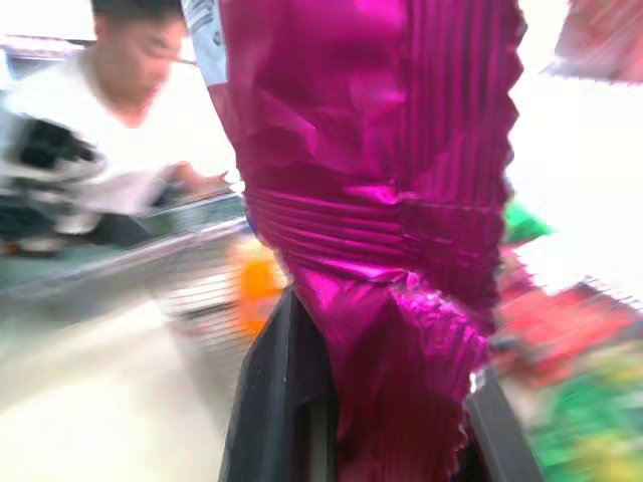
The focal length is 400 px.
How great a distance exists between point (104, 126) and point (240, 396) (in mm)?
861

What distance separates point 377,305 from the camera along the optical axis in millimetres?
61

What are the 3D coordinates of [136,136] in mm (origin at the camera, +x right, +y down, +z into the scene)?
(-380, -216, 823)

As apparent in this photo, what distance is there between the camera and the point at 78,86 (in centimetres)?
73.3

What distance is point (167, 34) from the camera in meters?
0.695

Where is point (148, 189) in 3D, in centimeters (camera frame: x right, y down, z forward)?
(-36.7, -10.9, 85.2)

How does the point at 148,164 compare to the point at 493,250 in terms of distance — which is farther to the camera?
the point at 148,164

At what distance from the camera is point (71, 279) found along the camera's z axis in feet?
1.487

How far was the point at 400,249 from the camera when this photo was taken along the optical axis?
0.061 metres

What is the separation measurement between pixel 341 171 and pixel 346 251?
0.49 inches

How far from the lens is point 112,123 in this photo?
0.787m

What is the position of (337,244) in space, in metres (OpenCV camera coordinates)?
(0.003, 0.001, 0.063)

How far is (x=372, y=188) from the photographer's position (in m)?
0.061

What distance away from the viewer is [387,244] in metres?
0.061

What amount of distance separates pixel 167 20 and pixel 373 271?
77.5cm

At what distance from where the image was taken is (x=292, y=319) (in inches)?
2.54

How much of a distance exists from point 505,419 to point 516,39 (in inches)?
2.21

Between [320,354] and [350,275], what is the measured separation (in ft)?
0.044
